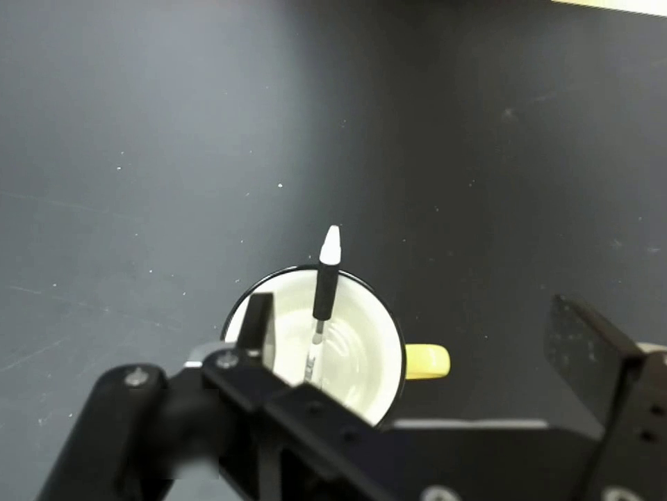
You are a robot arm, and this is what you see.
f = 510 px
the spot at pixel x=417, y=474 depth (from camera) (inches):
2.9
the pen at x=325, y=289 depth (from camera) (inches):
10.5
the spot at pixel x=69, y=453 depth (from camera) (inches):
3.3
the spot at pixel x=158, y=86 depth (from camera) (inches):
15.7
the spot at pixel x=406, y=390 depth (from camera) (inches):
13.5
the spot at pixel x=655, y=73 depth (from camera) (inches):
17.2
